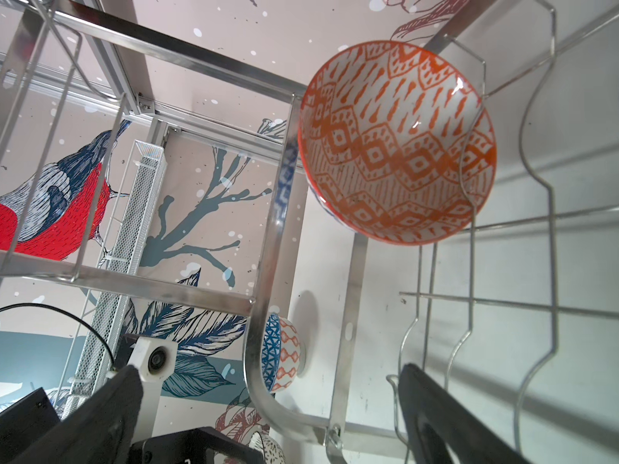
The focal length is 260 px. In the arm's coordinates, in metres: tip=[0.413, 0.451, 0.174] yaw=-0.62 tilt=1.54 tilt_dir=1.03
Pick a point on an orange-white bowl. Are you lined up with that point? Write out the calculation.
Orange-white bowl: pixel (396, 140)
Spot straight below the gripper: (576, 443)
Gap right in the image ≈ 0.074 m (measured parallel to the ground, though from here the point appears left of the landing spot)
Gap up in the image ≈ 0.137 m
Image right, in the arm's axes = (cos(yaw), sin(yaw)) = (cos(-0.62), sin(-0.62)) = (0.814, -0.581)
Image up, in the arm's axes = (-sin(yaw), cos(yaw)) = (0.581, 0.814)
Move = gap right × image right + gap up × image up = 0.074 × (0.814, -0.581) + 0.137 × (0.581, 0.814) = (0.140, 0.069) m
Target = tip + move = (0.413, 0.451) + (0.140, 0.069) = (0.553, 0.520) m
Length of the move = √(0.140² + 0.069²) = 0.156 m
Lined up (within 0.02 m)? 0.156 ≥ 0.02, so no
